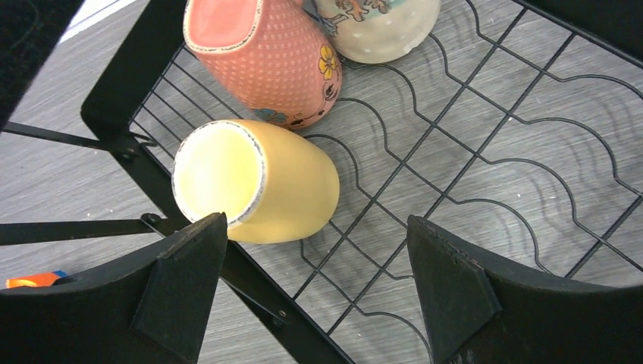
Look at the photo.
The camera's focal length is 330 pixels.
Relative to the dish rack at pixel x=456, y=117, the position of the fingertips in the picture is lower.
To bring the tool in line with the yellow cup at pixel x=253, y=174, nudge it left.
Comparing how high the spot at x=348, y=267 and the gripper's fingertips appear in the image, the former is lower.
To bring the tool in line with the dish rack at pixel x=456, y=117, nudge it right.
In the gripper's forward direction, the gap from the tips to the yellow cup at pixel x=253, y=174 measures 29 mm.
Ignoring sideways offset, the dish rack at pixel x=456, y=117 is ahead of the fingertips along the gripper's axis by 121 mm.
